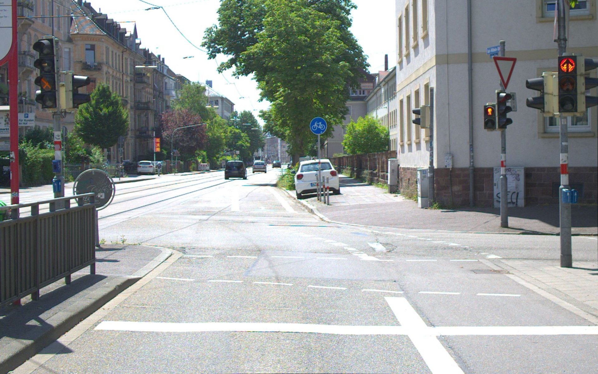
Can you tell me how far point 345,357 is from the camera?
8.53 meters

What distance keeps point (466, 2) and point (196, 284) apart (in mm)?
17296

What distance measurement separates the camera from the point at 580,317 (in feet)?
35.2

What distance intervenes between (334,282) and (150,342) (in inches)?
207

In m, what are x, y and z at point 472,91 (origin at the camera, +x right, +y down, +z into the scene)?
(4.68, -2.43, 28.56)

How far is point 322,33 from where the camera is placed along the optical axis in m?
57.6

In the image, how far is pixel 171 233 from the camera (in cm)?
2192

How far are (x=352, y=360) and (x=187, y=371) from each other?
141 centimetres

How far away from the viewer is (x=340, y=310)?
37.0 feet

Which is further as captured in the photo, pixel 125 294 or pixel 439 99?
pixel 439 99

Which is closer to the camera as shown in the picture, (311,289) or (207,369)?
(207,369)

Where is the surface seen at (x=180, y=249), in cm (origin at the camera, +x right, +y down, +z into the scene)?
(-195, 111, 1781)

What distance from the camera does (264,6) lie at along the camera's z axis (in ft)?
217

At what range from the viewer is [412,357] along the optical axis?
8559mm

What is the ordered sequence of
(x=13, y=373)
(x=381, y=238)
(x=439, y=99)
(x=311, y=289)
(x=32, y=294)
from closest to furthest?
(x=13, y=373) < (x=32, y=294) < (x=311, y=289) < (x=381, y=238) < (x=439, y=99)

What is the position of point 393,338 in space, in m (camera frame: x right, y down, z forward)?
(0.85, 1.37, 9.47)

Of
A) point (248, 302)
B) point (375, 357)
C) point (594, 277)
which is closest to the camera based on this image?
point (375, 357)

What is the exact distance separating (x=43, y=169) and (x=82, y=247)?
5362 cm

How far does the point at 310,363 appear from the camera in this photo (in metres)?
8.23

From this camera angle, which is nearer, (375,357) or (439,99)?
(375,357)

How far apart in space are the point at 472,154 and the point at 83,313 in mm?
19870

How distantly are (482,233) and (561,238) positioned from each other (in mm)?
2364

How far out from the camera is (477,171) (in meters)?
28.6
